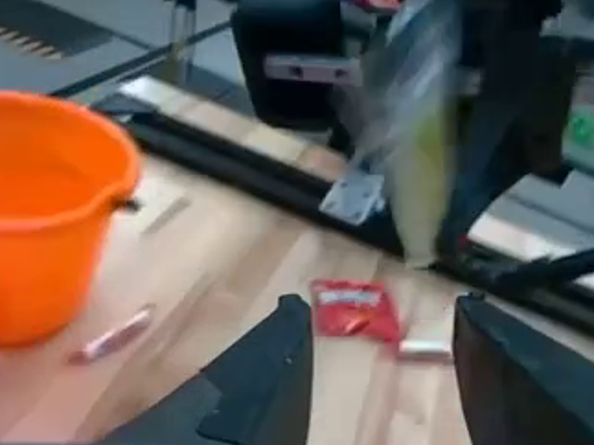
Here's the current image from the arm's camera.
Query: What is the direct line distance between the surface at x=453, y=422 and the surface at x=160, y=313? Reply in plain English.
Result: Roughly 25.5 centimetres.
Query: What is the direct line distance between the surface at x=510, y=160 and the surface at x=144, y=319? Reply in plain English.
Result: Roughly 34.5 centimetres.
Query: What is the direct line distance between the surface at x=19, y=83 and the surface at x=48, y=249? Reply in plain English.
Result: Roughly 237.0 centimetres.
